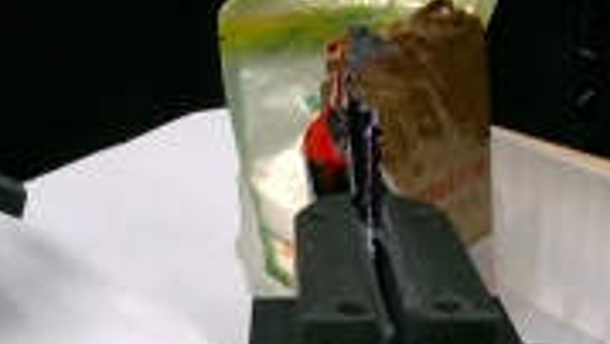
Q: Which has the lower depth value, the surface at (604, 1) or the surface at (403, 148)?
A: The surface at (403, 148).
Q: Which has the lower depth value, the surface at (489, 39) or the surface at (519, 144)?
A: The surface at (519, 144).
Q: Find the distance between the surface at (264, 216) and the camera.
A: 40.4 cm.
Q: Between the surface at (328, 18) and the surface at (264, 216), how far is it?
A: 11.1 cm.
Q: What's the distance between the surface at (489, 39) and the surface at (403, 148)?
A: 150.2 cm.
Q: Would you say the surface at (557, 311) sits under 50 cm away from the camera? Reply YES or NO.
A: YES.
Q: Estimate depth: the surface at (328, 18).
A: 39.0 cm.
